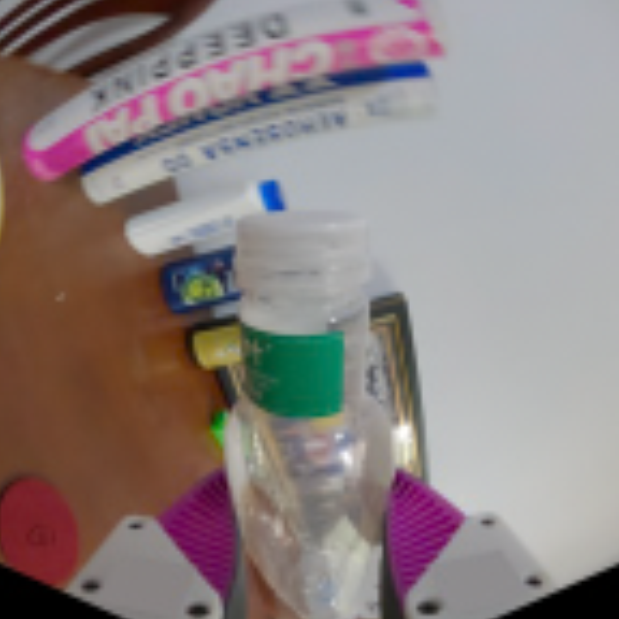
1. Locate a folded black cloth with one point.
This photo doesn't show any folded black cloth.
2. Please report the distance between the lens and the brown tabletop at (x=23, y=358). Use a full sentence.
Measured from the camera, the brown tabletop at (x=23, y=358) is 9.2 inches away.
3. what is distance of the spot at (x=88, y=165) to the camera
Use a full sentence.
The z-distance from the camera to the spot at (x=88, y=165) is 13.5 inches.
